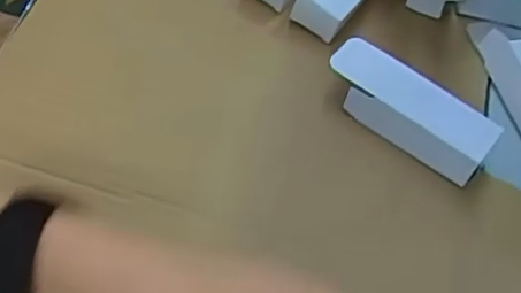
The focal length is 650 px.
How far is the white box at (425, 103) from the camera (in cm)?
50.1
